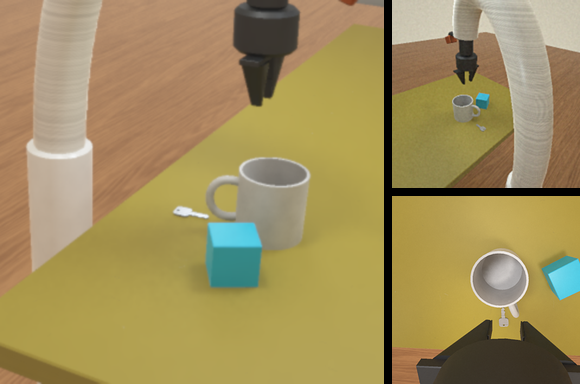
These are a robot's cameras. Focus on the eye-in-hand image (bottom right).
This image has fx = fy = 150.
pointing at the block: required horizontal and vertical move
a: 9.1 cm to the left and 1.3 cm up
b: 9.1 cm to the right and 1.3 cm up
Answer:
b
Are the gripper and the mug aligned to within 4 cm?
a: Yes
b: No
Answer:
a
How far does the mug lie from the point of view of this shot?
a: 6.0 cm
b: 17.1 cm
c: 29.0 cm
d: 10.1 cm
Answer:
c
